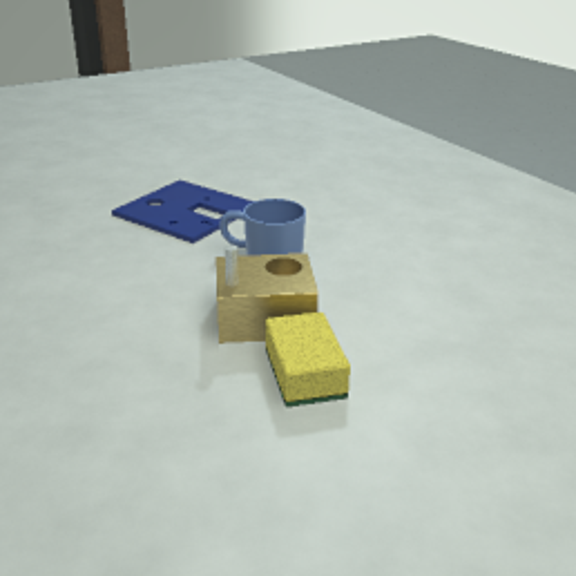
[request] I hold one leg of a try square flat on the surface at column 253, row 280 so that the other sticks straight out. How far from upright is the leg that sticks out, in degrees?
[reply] 1°
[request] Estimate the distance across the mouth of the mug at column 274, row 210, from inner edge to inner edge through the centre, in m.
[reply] 0.07 m
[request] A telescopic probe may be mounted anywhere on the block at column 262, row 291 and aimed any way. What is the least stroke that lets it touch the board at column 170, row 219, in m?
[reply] 0.15 m
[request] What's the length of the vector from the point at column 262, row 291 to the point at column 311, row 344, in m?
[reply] 0.08 m
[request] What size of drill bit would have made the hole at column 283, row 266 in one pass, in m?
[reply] 0.04 m
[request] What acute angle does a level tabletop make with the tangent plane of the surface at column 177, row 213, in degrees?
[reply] 0°
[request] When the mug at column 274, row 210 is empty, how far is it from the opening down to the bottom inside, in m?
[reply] 0.06 m
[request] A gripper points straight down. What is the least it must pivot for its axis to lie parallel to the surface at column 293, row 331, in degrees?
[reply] 90°
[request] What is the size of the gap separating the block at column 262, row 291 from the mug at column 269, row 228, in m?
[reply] 0.05 m
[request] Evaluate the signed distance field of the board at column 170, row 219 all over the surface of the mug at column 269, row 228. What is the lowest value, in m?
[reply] 0.05 m
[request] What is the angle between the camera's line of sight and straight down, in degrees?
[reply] 59°
